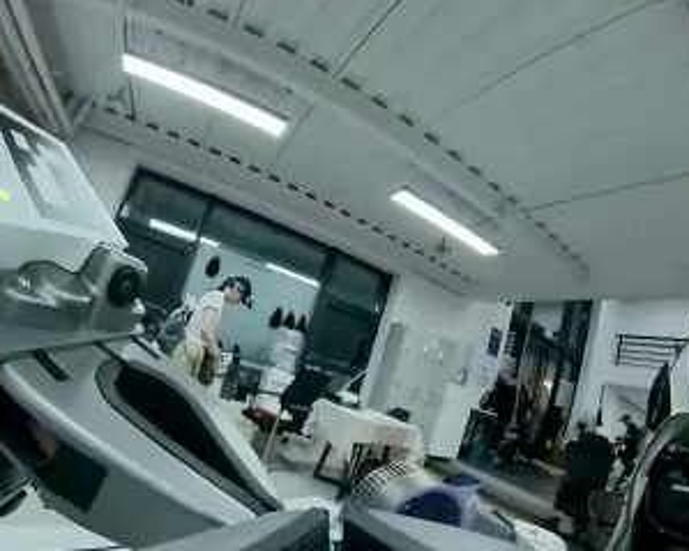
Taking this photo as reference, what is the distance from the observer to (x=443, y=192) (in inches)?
122.27

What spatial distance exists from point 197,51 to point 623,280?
4.30m

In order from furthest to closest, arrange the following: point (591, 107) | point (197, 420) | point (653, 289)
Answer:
1. point (653, 289)
2. point (591, 107)
3. point (197, 420)

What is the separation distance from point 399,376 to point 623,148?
304.9 cm

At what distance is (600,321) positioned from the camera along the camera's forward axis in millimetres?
4611

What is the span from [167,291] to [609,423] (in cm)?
670.7

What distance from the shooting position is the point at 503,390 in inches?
169.06

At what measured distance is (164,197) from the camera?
3721mm

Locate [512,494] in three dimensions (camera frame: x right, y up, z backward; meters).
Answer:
(1.814, -2.256, -3.000)

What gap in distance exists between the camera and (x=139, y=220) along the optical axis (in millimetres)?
3579

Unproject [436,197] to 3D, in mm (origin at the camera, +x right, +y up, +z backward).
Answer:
(852, 744, -3216)

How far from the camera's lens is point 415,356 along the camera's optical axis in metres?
3.97

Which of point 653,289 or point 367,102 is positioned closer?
point 367,102

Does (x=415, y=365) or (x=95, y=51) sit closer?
(x=95, y=51)

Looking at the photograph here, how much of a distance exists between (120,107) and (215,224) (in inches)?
62.65

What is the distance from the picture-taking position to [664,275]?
278.2 cm

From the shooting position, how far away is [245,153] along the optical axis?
11.350ft

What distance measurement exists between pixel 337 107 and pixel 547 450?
16.166 ft

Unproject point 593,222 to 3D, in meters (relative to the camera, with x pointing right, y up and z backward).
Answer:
(2.107, 0.519, -2.638)

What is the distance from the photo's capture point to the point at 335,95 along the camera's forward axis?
2210 mm

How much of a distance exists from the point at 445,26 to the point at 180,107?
2357 millimetres

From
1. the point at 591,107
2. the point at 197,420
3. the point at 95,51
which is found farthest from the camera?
the point at 95,51

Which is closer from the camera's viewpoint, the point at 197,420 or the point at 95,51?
the point at 197,420
